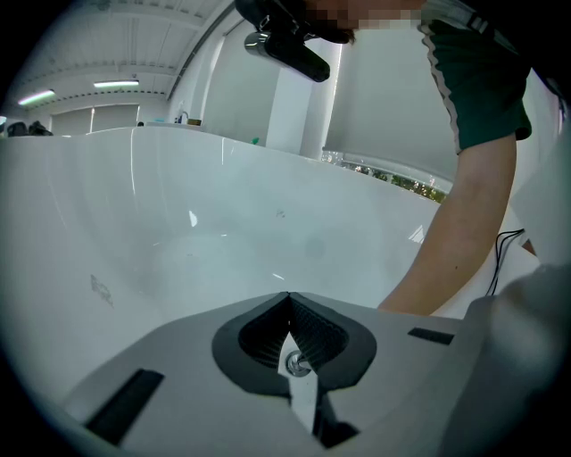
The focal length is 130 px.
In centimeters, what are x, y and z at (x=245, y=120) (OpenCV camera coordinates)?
(-30.1, -79.1, 79.9)

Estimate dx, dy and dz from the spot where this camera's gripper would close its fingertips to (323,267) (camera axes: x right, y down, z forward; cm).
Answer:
(11.1, 7.4, 31.5)

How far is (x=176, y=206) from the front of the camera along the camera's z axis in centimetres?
51.5

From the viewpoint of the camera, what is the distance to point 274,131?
49.3cm

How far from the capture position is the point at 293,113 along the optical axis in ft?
1.401

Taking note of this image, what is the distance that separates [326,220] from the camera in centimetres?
39.1

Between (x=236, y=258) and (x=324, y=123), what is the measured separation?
0.688m

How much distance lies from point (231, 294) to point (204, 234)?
1.095ft

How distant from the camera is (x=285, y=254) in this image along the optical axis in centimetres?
48.8

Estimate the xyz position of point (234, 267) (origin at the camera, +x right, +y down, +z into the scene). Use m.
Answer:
(-0.206, 0.151, 0.491)

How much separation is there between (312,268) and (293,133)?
505 millimetres

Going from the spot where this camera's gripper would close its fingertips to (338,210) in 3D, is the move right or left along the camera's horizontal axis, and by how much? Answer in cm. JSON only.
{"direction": "right", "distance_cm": 13.8}

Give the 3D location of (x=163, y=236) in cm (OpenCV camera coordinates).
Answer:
(-55.9, 3.4, 48.3)

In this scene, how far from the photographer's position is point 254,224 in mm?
526

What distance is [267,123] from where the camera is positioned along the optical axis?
2.274 ft

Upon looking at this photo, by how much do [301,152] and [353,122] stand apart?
0.278 m

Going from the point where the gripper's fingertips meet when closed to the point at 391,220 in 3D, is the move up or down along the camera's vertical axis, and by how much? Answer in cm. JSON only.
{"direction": "up", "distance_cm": 7.3}

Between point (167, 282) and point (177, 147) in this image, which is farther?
point (177, 147)

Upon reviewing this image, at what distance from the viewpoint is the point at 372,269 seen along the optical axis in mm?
350

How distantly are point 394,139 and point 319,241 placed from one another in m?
0.490

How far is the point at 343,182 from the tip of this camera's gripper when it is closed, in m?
0.328

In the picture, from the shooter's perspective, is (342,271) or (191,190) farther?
(191,190)

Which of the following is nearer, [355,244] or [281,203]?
[355,244]

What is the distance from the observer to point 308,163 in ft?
1.243

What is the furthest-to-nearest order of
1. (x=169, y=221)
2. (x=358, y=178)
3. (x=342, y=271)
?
(x=169, y=221) > (x=342, y=271) > (x=358, y=178)

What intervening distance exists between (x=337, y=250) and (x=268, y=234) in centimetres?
25.8

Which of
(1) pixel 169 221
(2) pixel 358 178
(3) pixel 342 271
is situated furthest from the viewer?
(1) pixel 169 221
